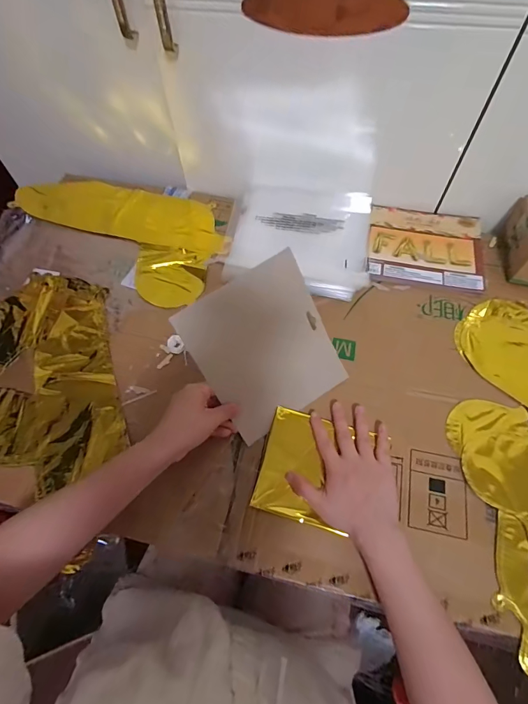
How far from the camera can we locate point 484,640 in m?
0.384

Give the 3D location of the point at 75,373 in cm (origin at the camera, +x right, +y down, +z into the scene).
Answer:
(-26.1, 3.0, 51.4)

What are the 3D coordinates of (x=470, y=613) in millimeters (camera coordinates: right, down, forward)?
(217, 274, 389)

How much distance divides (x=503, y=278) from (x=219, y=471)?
52.8 centimetres

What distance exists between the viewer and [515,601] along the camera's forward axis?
0.390 meters

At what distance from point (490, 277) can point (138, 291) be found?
559 mm

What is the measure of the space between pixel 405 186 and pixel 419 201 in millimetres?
39

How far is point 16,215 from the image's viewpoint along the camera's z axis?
2.137 feet

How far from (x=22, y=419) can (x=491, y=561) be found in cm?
59.2

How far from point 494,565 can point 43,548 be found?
1.509ft

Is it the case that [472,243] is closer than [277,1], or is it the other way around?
[277,1]

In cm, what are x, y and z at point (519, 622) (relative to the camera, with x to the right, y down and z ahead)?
(26.3, 27.9, 38.2)

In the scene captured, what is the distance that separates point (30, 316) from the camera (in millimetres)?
562

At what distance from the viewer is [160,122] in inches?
24.88

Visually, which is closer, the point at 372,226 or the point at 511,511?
the point at 511,511

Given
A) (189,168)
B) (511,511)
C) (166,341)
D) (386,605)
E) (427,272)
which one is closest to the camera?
(386,605)

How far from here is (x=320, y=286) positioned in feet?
1.845

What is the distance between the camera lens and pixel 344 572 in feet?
1.332

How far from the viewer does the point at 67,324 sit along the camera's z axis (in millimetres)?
553

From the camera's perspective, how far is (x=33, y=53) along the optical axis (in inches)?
25.36

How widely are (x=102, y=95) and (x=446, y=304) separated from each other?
0.672 meters

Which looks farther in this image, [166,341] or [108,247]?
[108,247]

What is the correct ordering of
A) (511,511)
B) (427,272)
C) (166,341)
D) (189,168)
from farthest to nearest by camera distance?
(189,168) > (427,272) > (166,341) > (511,511)
